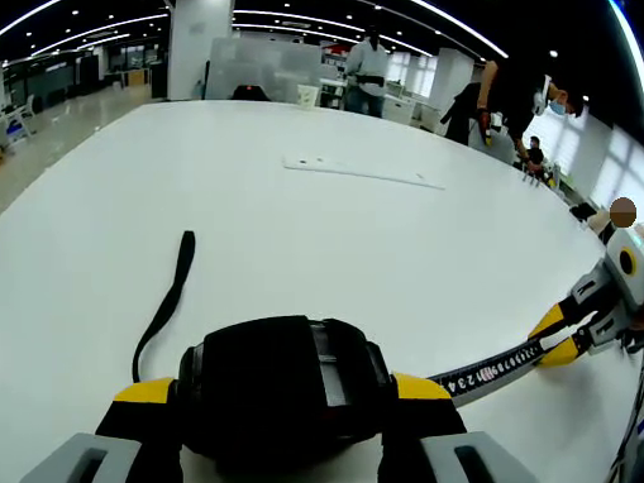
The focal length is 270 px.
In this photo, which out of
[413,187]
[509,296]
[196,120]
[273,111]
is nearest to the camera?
[509,296]

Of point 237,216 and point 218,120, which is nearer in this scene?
point 237,216

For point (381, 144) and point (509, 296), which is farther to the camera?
point (381, 144)

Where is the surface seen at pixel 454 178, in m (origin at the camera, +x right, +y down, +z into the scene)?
(0.328, -0.155, 0.588)

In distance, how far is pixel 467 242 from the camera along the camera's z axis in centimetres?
34.9

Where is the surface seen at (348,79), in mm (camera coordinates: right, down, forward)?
(314, -1644, 2353)

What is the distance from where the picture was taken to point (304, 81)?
0.941 metres

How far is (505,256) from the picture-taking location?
13.80 inches

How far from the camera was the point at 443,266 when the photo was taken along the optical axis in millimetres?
287

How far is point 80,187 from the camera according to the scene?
278 millimetres

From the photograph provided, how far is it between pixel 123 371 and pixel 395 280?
9.50 inches

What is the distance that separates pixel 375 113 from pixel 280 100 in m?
1.894

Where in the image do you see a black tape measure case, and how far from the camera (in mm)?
(284, 385), 71 mm

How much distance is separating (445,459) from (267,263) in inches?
8.17

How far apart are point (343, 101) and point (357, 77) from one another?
0.332 m

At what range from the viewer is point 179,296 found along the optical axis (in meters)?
0.180

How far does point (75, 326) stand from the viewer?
134 millimetres

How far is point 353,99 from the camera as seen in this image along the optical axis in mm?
2438
